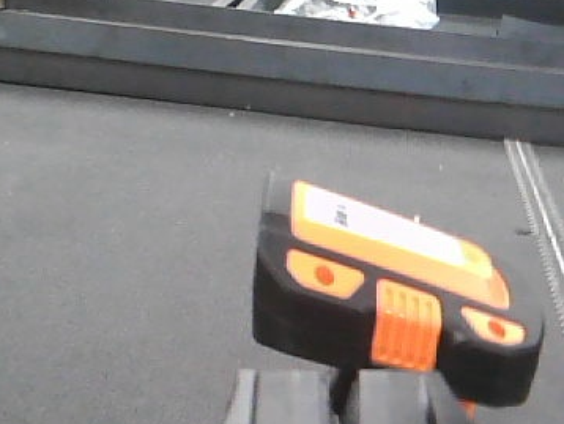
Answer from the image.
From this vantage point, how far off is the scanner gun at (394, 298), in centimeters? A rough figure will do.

23cm

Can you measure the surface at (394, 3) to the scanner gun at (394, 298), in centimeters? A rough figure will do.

133cm

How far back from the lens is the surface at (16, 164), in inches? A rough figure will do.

28in

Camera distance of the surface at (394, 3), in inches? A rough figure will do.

58in

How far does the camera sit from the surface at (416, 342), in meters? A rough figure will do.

0.24m

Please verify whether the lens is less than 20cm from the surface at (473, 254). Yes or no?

no

